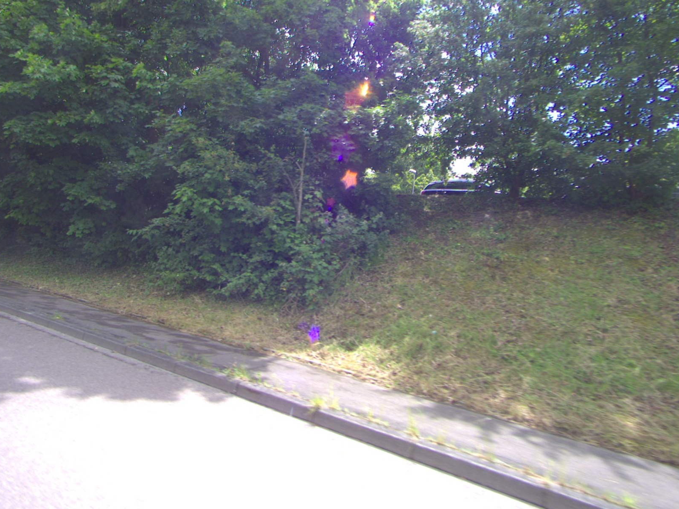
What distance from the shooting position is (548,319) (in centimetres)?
690

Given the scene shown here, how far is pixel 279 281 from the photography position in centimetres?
880

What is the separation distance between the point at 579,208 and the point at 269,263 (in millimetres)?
7840

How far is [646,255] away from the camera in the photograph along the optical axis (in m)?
8.57

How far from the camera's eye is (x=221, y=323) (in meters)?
7.50

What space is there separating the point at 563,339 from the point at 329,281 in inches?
163

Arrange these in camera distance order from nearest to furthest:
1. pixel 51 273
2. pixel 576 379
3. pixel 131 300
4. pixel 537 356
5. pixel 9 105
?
pixel 576 379 < pixel 537 356 < pixel 131 300 < pixel 9 105 < pixel 51 273

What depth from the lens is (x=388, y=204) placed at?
11291 mm

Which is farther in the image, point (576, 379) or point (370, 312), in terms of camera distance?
point (370, 312)

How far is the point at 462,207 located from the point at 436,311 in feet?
18.1

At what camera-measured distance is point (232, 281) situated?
28.2 ft

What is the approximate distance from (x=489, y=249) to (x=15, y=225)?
15.2 m

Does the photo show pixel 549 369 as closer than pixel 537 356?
Yes

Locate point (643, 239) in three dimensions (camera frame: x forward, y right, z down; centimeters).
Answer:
(920, 637, -30)

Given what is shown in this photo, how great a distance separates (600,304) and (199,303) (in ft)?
24.1

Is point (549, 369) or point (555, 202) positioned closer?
point (549, 369)

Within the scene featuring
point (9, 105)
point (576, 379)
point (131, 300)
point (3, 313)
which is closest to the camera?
point (576, 379)

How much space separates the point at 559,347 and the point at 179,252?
28.4 ft

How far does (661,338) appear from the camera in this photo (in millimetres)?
6227

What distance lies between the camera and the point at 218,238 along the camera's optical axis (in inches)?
404

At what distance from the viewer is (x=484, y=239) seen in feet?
33.3

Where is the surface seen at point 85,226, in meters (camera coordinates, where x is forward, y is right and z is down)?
(10.49, -6.57, -0.69)

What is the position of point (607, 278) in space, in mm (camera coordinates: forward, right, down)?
(7886, 4840, 436)
